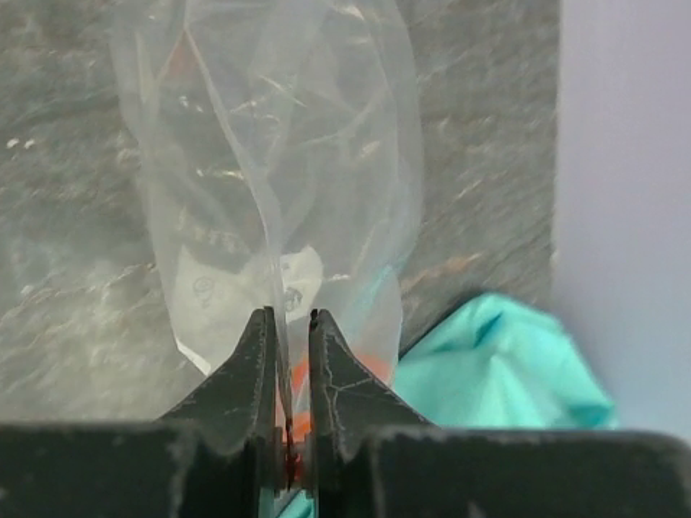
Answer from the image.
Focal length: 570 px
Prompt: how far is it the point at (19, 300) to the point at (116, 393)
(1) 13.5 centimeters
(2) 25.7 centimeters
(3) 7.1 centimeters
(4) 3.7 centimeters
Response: 3

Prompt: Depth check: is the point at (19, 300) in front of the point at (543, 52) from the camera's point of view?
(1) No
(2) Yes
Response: 2

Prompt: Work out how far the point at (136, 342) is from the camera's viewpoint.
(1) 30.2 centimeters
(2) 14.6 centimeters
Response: 1

